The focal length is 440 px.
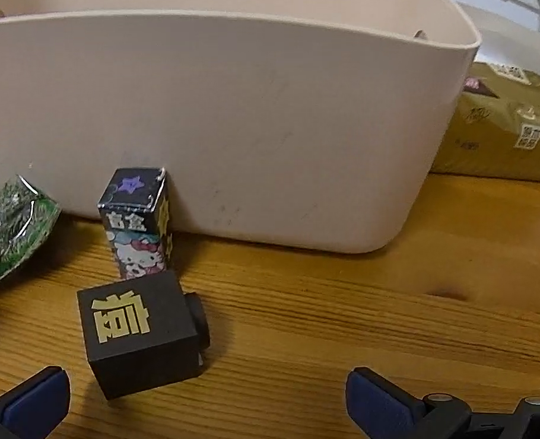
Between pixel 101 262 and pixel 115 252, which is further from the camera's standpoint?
pixel 101 262

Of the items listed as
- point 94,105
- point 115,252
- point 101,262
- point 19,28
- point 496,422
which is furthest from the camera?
point 101,262

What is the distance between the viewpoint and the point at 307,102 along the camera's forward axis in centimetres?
15.3

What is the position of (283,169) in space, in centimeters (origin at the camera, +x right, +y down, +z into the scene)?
(0.6, -2.0, 17.6)

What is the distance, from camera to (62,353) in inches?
6.52

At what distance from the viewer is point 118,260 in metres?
0.185

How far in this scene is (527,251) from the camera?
24.5 centimetres

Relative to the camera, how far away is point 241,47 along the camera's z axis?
137 millimetres

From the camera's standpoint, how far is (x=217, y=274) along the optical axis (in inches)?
8.12

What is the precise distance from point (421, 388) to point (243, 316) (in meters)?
0.084

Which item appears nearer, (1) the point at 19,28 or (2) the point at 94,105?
(1) the point at 19,28

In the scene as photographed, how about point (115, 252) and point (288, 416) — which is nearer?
point (288, 416)

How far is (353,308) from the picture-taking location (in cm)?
20.1

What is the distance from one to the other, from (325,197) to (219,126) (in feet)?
0.178

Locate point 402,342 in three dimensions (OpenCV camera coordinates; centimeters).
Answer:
(6.1, 5.4, 19.0)

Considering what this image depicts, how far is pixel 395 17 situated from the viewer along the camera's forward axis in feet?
0.914

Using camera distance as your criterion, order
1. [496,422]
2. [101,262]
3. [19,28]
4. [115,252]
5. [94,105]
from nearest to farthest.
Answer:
[496,422]
[19,28]
[94,105]
[115,252]
[101,262]

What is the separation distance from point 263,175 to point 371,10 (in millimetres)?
191

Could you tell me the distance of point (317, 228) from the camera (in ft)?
0.662

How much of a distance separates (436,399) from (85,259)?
173mm

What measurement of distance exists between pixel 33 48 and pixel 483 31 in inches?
10.79

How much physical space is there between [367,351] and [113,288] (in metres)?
0.109

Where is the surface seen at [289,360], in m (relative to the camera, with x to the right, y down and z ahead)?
(0.009, 0.058, 0.177)
